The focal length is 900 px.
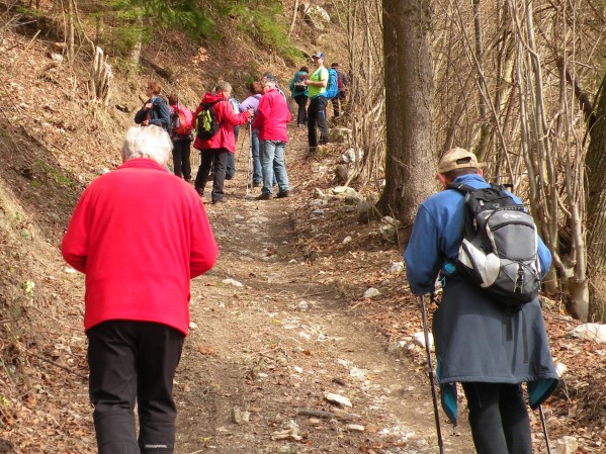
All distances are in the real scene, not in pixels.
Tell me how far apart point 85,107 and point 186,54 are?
434 inches

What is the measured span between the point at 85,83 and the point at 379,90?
18.6 ft

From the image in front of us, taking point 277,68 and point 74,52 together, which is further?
point 277,68

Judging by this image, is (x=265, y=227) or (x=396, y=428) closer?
(x=396, y=428)

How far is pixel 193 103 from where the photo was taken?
25.7 meters

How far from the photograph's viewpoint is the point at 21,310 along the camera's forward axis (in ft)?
23.0

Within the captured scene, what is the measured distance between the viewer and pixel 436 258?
16.1 feet

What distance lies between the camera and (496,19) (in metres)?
10.1

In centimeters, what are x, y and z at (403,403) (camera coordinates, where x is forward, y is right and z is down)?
(693, 75, 133)

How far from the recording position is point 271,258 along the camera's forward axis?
483 inches

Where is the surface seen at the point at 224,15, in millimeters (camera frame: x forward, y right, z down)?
(25273, -2225, -5968)

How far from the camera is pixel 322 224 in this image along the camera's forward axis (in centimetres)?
1327

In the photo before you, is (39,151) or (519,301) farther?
(39,151)

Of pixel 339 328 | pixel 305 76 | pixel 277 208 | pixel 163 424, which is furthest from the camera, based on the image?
pixel 305 76

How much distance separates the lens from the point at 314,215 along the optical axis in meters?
14.1

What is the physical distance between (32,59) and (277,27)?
1428 cm

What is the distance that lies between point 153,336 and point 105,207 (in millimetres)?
678

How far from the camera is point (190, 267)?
468cm

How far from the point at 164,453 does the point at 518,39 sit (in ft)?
15.8

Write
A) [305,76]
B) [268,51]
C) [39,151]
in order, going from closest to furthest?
[39,151] < [305,76] < [268,51]

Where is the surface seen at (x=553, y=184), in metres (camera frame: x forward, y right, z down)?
(8.00, 2.17, -0.37)

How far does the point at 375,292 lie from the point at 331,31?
27849 mm

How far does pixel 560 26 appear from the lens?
8434 millimetres
